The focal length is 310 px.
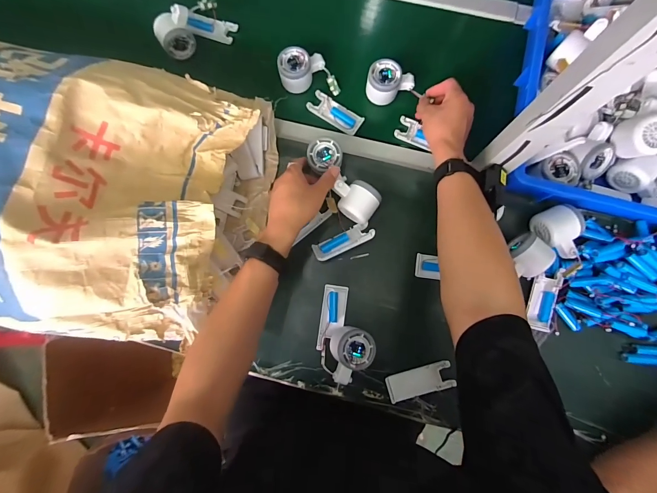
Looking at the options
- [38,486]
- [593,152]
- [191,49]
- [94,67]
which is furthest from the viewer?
[38,486]

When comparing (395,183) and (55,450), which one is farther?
(55,450)

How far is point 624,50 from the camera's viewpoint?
25.5cm

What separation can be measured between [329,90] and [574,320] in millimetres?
582

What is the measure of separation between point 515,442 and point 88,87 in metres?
0.591

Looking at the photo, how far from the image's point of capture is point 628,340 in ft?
1.651

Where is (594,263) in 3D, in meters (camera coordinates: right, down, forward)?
(0.444, 0.029, 0.522)

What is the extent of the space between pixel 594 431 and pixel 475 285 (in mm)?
385

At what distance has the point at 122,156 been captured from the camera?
41.6 cm

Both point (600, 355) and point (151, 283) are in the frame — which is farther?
point (600, 355)

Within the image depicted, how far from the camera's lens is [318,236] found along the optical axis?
0.557 metres

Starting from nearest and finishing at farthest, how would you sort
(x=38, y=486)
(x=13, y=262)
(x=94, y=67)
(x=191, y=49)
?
(x=13, y=262) → (x=94, y=67) → (x=191, y=49) → (x=38, y=486)

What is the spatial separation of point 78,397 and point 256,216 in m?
0.735

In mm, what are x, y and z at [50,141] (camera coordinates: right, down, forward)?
(-322, -122, 362)

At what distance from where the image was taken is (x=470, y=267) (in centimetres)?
36.5

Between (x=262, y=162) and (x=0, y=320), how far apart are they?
426mm

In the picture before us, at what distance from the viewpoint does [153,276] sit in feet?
1.319

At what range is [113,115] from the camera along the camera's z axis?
39.1 centimetres

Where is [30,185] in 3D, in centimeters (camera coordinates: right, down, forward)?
(-33.6, -6.9, 35.3)

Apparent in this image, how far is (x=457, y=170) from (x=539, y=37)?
0.995ft

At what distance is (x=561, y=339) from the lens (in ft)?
1.681

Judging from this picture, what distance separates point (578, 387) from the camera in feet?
1.670

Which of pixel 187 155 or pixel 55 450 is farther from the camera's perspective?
pixel 55 450
